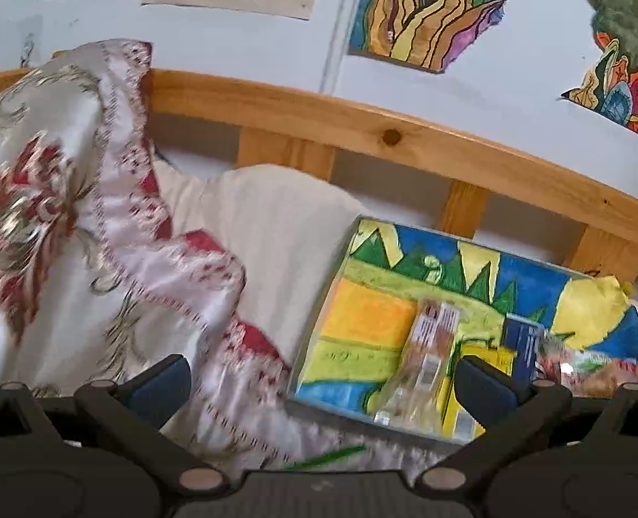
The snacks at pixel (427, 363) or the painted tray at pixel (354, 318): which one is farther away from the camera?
The more distant is the painted tray.
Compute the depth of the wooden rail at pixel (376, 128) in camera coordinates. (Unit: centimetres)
45.0 centimetres from the camera.
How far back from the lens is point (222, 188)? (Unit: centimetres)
It's 43.1 centimetres away.
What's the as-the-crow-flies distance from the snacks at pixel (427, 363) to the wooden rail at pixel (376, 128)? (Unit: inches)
About 10.5 inches.
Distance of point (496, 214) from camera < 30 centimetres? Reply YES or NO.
NO
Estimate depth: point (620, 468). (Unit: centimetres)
Point (620, 468) sits about 4.7 centimetres away.
